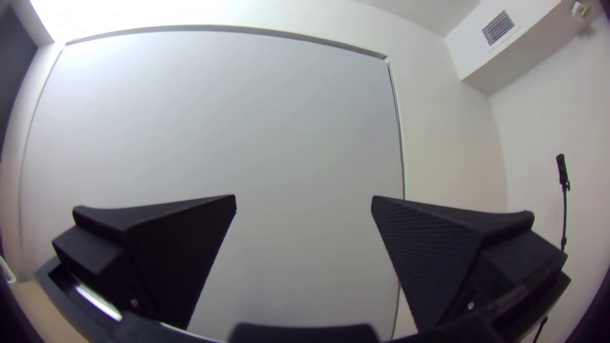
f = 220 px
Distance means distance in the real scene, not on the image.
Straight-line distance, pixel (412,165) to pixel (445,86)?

It's about 58.2 cm.

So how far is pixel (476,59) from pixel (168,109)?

Estimated: 153.3 cm.

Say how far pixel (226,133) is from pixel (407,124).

Around 70.7 cm, point to point.

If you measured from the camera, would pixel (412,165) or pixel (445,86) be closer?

The nearer one is pixel (412,165).

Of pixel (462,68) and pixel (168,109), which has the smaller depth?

Pixel (168,109) is nearer.

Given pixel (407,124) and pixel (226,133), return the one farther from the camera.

Pixel (407,124) sits farther back.

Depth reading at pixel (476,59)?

90.0 cm or so.

